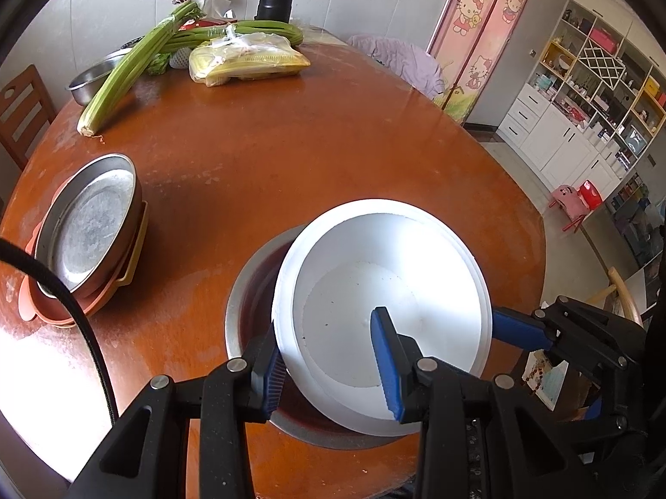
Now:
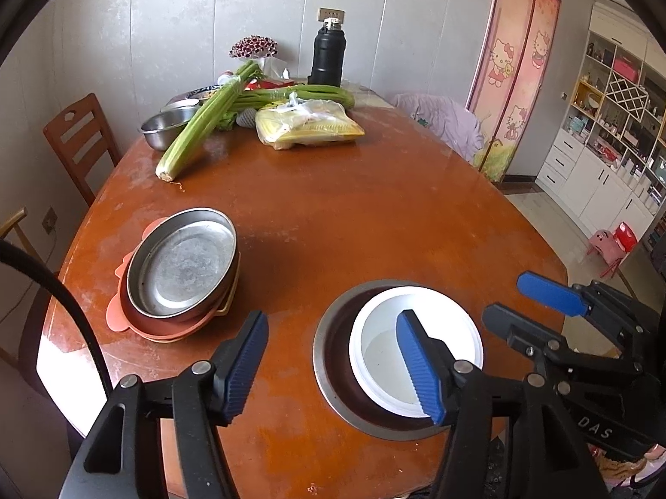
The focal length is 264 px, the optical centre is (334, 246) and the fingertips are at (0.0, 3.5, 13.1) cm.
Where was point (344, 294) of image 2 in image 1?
[271, 241]
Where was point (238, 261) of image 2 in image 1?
[144, 214]
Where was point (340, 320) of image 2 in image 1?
[267, 278]
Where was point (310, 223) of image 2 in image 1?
[237, 160]
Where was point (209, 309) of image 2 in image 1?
[109, 278]
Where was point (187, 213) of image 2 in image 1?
[94, 164]
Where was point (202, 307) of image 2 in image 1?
[99, 277]
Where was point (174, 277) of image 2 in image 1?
[79, 244]
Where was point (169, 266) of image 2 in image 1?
[76, 231]
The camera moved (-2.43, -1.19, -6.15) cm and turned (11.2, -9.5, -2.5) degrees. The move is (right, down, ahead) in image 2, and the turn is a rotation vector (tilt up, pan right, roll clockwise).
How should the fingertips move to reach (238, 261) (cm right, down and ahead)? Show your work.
Same point in image 1: (144, 214)
Lens distortion: too large to triangulate
Estimated depth ≈ 25.4 cm
Right of the camera ≈ -9.6 cm
Down from the camera ≈ 1.5 cm
Offset = (right, down, depth) - fingertips = (-9.6, 1.5, 25.4) - (0.0, 3.5, 13.1) = (-9.6, -2.0, 12.3) cm
Would the fingertips close on that exact spot? no
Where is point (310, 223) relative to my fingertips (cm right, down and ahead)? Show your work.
Same point in image 1: (237, 160)
Lens distortion: too large to triangulate
Estimated depth ≈ 35.3 cm
Right of the camera = (x - centre x) * depth / focal length = (310 - 334) * 35.3 / 264 = -3.2 cm
Down from the camera = (y - centre y) * depth / focal length = (223 - 246) * 35.3 / 264 = -3.1 cm
Offset = (right, down, depth) - fingertips = (-3.2, -3.1, 35.3) - (0.0, 3.5, 13.1) = (-3.2, -6.6, 22.2) cm
Would the fingertips close on that exact spot? no
